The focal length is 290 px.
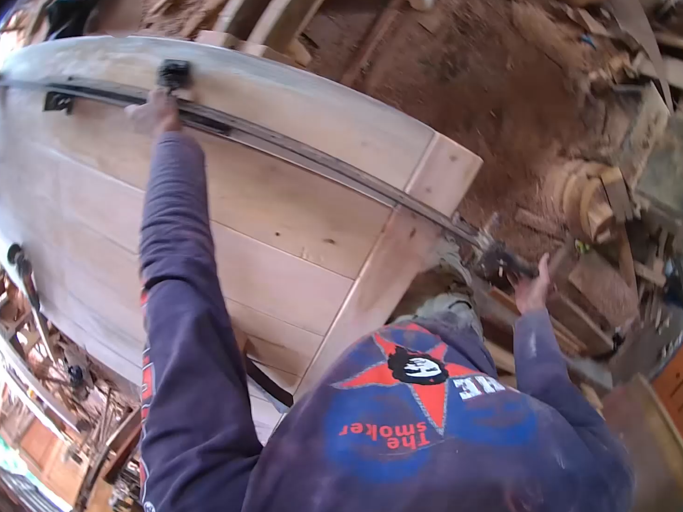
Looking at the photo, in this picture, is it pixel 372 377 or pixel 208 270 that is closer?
pixel 208 270

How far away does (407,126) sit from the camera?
1.344ft

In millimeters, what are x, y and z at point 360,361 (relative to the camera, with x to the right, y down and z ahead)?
(22, 129, 331)

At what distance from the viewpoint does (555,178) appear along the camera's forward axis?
105.8cm

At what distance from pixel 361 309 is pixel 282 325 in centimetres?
17.2

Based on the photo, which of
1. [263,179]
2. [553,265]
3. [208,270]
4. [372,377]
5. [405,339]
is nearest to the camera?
[208,270]

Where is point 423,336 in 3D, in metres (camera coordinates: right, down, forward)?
(0.123, 0.121, 0.406)

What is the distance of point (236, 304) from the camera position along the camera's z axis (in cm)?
56.8

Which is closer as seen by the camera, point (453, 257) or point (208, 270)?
point (208, 270)

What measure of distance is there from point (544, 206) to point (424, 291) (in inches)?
39.32

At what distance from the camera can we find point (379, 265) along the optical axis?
1.699 ft

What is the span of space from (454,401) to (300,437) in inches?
5.96

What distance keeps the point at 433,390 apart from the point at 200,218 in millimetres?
323

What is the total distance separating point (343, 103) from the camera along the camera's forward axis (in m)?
0.40

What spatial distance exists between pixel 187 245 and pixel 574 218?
1.37 meters

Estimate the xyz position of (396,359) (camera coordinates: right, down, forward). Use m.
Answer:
(0.068, 0.130, 0.337)

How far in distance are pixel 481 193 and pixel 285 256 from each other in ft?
3.48

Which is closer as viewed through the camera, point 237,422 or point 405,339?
point 237,422

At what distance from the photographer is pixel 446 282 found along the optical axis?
588 mm

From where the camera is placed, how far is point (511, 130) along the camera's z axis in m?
1.09

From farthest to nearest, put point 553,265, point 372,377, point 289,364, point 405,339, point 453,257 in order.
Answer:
point 553,265 > point 453,257 > point 289,364 > point 405,339 > point 372,377

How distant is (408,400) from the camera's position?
254mm

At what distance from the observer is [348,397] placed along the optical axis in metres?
0.27
